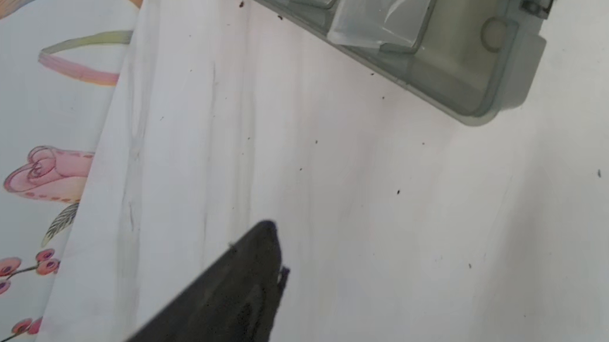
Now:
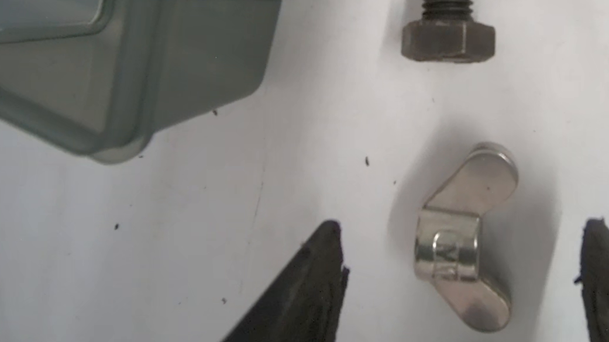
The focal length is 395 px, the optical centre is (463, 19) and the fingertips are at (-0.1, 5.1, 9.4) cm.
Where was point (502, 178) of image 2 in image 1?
out of view
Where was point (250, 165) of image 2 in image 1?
[502, 163]
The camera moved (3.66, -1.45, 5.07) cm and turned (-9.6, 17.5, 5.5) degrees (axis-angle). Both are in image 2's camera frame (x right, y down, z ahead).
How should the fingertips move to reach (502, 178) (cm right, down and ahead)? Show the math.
In image 1: out of view, so can't triangulate
Depth ≈ 10.4 cm
Right of the camera ≈ 1.0 cm
Down from the camera ≈ 3.9 cm
From the fingertips = (right, down, depth) − fingertips = (1.0, 3.9, 10.4) − (-0.1, 5.1, 9.4) = (1.1, -1.2, 1.0) cm
Between the fingers? maybe
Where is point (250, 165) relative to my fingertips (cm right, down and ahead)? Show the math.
In image 1: (502, 163)
Lens distortion: small
Without the rotation = (502, 163) rotated by (9.6, -17.5, -5.5) degrees = (391, 94)
Disparity in x = 391 − 250 = 141 px
Pixels from centre = 391 − 463 = -72 px
Depth = (focal length × move right − pixels from centre × move ahead) ÷ disparity = (395 × 3.66 − (-72) × 5.07) ÷ 141 = (1445.7 − (-365.04)) ÷ 141 = 1810.74 ÷ 141 = 12.8 cm
Right of the camera ≈ -6.9 cm
Down from the camera ≈ 4.5 cm
From the fingertips = (right, down, depth) − fingertips = (-6.9, 4.5, 12.8) − (-0.1, 5.1, 9.4) = (-6.8, -0.6, 3.4) cm
Between the fingers? no
